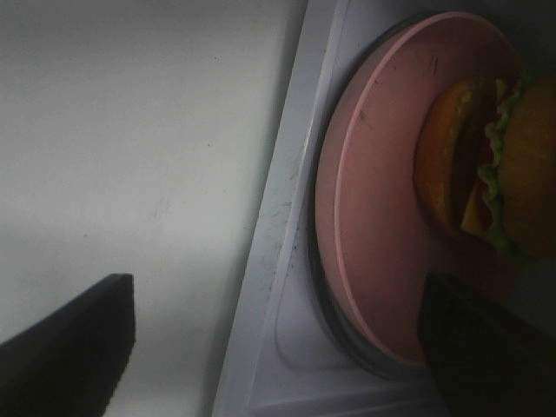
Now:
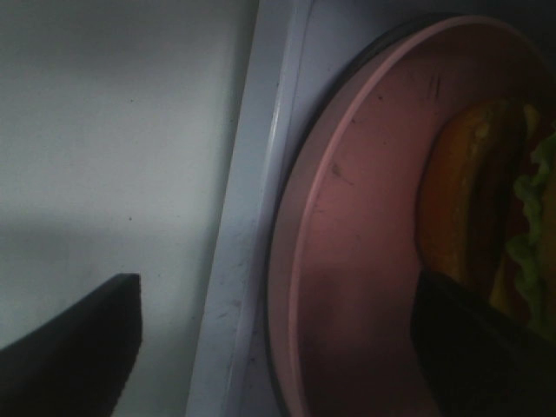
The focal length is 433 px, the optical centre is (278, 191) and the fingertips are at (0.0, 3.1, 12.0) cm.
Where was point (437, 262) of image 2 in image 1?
[428, 192]
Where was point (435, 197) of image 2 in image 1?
[429, 144]
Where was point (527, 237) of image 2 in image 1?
[492, 163]
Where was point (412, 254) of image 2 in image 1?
[410, 188]
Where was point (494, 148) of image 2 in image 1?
[473, 110]
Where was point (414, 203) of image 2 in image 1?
[413, 151]
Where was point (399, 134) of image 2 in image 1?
[406, 95]
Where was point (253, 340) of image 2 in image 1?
[296, 234]
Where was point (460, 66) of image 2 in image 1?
[453, 47]
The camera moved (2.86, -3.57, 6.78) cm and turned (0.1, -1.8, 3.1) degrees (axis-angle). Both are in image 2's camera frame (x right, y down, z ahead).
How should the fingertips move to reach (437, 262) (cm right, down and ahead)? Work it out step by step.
Match in image 1: (428, 192)
Lens distortion: small
Corrected for the turn = (428, 192) rotated by (-0.1, 1.8, -3.1) degrees = (443, 184)
Shift in y = 184 − 262 = -78 px
Pixels from centre = 184 − 191 = -7 px
Depth = (focal length × move down − pixels from centre × move ahead) ÷ shift = (433 × (-3.57) − (-7) × 6.78) ÷ (-78) = (-1545.81 − (-47.46)) ÷ (-78) = -1498.35 ÷ (-78) = 19.2 cm
Right of the camera = (x − centre x) × depth ÷ focal length = (437 − 278) × 19.2 ÷ 433 = 7.1 cm
Down from the camera = (y − centre y) × depth ÷ focal length = (262 − 191) × 19.2 ÷ 433 = 3.1 cm
From the fingertips = (right, down, depth) − fingertips = (7.1, 3.1, 19.2) − (0.0, 3.1, 12.0) = (7.1, 0.0, 7.2) cm
Would closing now pinch that exact spot? no
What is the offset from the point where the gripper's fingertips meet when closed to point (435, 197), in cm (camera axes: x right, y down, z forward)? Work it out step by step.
Match in image 1: (429, 144)
Lens distortion: small
Corrected for the turn = (429, 144) rotated by (-0.1, 1.8, -3.1) degrees = (442, 136)
Shift in y = 136 − 197 = -61 px
Pixels from centre = 136 − 191 = -55 px
Depth = (focal length × move down − pixels from centre × move ahead) ÷ shift = (433 × (-3.57) − (-55) × 6.78) ÷ (-61) = (-1545.81 − (-372.9)) ÷ (-61) = -1172.91 ÷ (-61) = 19.2 cm
Right of the camera = (x − centre x) × depth ÷ focal length = (435 − 278) × 19.2 ÷ 433 = 7.0 cm
Down from the camera = (y − centre y) × depth ÷ focal length = (197 − 191) × 19.2 ÷ 433 = 0.3 cm
From the fingertips = (right, down, depth) − fingertips = (7.0, 0.3, 19.2) − (0.0, 3.1, 12.0) = (7.0, -2.8, 7.2) cm
Would closing now pinch that exact spot? no
